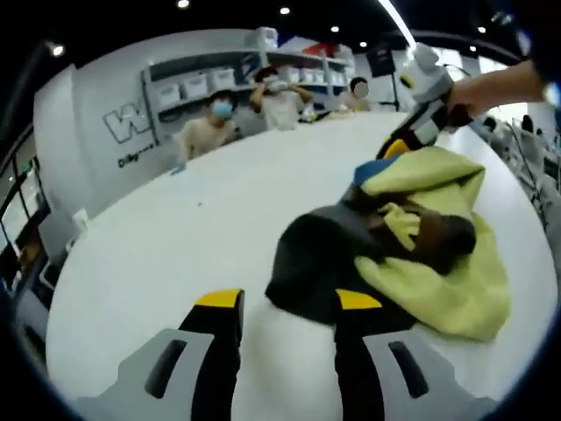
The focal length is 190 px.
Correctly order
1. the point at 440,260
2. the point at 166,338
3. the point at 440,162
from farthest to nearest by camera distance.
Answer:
the point at 440,162 > the point at 440,260 > the point at 166,338

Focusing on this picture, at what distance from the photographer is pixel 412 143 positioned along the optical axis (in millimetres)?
199

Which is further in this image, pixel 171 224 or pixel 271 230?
pixel 171 224

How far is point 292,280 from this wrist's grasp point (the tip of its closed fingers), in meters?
0.016

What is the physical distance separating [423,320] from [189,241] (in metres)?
0.271

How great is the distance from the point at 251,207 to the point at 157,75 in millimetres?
2416

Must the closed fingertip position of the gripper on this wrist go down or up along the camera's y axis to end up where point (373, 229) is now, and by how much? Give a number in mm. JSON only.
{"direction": "up", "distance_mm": 35}

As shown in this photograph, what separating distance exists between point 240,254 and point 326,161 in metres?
0.284

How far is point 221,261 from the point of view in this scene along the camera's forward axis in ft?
0.618

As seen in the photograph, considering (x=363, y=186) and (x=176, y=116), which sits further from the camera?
(x=176, y=116)

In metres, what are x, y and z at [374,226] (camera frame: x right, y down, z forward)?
(0.074, 0.013, 0.142)

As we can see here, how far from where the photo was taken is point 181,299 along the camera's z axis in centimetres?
14.8

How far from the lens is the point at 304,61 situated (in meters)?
2.559

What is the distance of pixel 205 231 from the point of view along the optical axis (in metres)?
0.244

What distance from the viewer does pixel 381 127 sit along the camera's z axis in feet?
2.251

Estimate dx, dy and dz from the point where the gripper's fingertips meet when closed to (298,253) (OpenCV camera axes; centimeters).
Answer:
(1.4, -1.4, 3.2)

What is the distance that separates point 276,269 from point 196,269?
98 millimetres

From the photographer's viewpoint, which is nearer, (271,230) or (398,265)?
(398,265)

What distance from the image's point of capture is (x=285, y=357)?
0.096 meters

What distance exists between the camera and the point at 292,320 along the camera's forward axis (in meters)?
0.121

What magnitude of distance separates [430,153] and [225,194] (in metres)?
0.336

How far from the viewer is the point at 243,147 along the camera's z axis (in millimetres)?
718

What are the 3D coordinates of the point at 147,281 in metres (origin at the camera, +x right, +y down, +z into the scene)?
(-0.169, 0.088, 0.171)

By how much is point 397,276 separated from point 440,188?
0.107 meters

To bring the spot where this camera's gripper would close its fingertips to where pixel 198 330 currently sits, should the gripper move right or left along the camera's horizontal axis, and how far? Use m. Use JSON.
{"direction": "left", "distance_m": 0.035}

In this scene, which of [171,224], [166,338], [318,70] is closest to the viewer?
[166,338]

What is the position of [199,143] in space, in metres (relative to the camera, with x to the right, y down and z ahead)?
(-0.594, -0.465, 1.139)
